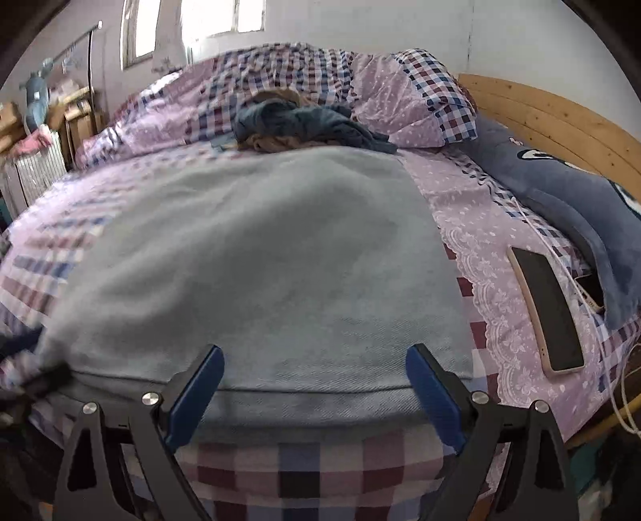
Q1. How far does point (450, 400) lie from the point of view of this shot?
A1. 6.9cm

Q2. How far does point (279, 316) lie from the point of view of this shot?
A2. 13.6cm

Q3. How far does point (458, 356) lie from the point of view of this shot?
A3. 11.8cm

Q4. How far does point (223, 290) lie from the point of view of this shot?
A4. 13.8cm

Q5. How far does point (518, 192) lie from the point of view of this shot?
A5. 41.9cm

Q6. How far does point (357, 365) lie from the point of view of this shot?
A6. 12.0cm

